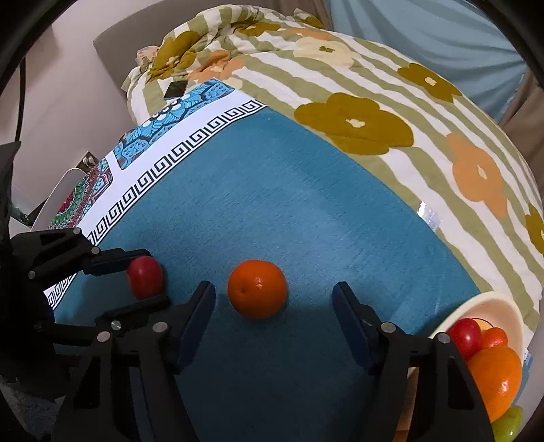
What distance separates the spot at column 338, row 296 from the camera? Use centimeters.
Estimated at 10.5 centimeters.

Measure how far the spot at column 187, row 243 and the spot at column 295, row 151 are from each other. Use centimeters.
Looks like 12.5 centimeters.

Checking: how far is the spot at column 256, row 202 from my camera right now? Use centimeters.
It's roughly 16.5 centimeters from the lens.

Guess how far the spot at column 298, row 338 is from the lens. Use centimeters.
The camera is 12.6 centimeters from the spot at column 298, row 338.

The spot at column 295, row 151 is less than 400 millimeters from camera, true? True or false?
true

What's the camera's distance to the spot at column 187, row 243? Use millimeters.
I'd estimate 158 millimeters.

